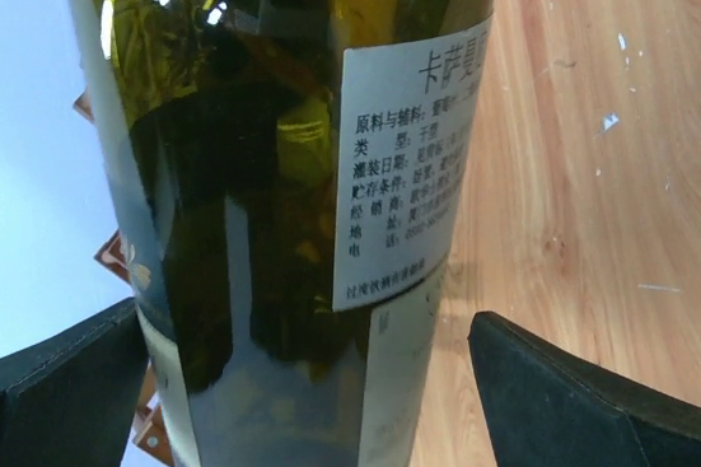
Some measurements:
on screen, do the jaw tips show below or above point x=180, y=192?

below

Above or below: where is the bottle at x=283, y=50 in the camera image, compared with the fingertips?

above

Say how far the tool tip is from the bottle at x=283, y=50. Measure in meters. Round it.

0.09 meters

